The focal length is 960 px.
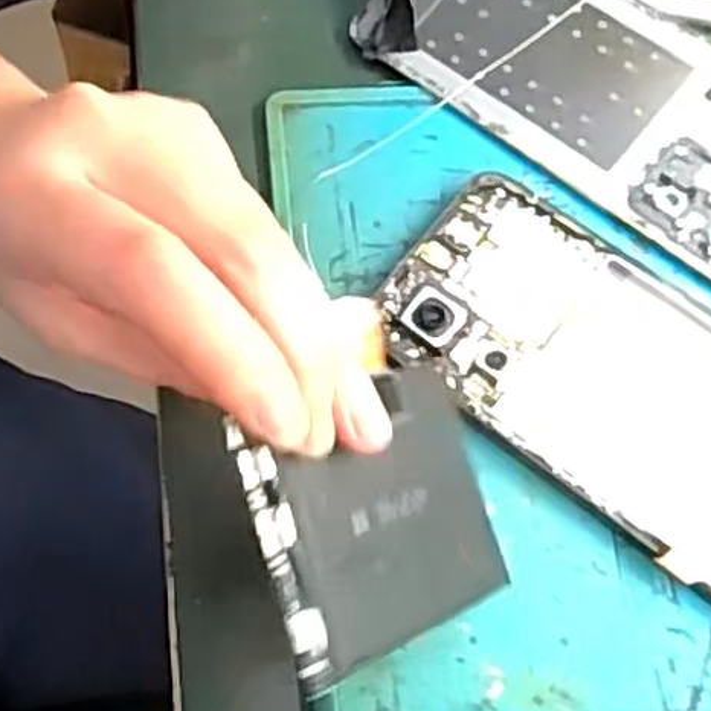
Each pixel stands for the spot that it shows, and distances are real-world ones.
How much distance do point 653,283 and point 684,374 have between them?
0.03 metres

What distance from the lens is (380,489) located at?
251mm

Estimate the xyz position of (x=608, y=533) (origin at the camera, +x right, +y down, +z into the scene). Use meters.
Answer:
(0.069, 0.050, 0.296)

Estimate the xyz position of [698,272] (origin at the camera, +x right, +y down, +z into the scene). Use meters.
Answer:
(0.103, -0.027, 0.327)

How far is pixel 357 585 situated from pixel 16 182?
0.12 metres

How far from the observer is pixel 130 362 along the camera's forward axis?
0.789 ft

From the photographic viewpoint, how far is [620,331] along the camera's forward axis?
0.31m

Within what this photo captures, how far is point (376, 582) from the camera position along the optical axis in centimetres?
24.1

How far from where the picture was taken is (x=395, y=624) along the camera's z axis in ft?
0.79

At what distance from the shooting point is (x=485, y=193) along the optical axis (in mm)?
321

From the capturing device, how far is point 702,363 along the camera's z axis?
12.29 inches

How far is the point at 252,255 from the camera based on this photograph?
0.21 metres

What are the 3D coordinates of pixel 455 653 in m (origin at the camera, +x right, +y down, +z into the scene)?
(0.025, 0.081, 0.277)

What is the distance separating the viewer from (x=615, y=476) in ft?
0.96

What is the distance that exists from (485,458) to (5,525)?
11.46 inches
